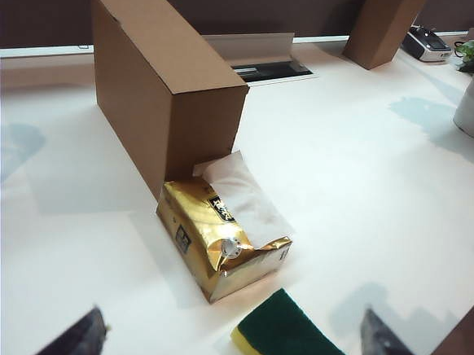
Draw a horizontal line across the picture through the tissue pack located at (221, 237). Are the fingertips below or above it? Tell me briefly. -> In the picture, the fingertips are below the tissue pack located at (221, 237).
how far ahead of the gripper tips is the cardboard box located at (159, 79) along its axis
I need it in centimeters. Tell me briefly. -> 30.4 cm more.
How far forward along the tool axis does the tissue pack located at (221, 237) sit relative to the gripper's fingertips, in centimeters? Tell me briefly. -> 23.9 cm forward.
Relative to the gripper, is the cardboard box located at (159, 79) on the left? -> Yes
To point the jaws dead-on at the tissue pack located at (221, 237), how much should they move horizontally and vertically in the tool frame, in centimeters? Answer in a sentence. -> Move the gripper 4.1 cm to the left and 16.4 cm down.
